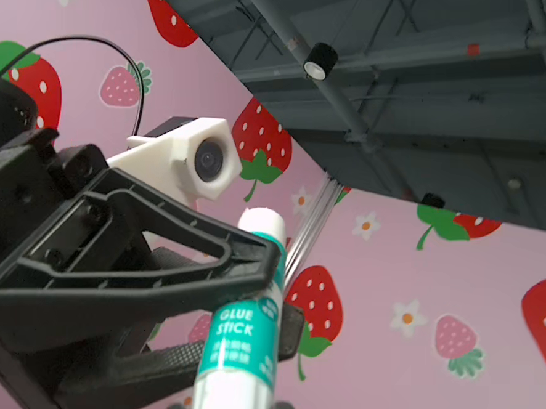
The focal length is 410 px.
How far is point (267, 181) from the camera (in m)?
0.867
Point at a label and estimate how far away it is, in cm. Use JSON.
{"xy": [243, 334], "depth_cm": 10.2}
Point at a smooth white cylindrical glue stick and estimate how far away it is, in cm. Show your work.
Location: (235, 378)
Opposite edges: (208, 336), (277, 345)
Apparent size = √((277 - 208)² + (345 - 336)²) = 70 px
Physical size ≈ 1.7 cm
Distance from the camera = focal length · physical size / apparent size = 410 · 1.7 / 70 = 10.0 cm
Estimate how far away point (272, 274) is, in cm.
11.5
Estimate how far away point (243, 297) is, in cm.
11.2
